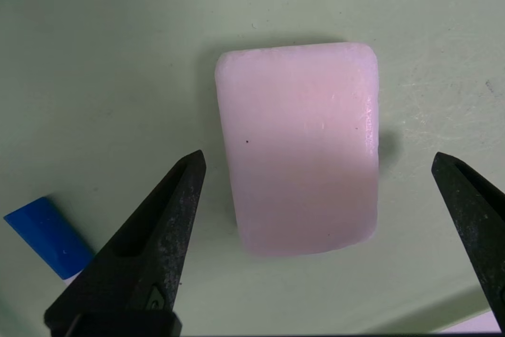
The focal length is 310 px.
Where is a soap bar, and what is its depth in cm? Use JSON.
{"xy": [297, 91], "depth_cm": 11.0}
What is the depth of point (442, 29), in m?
0.13
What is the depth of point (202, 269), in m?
0.16
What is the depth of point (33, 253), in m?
0.15
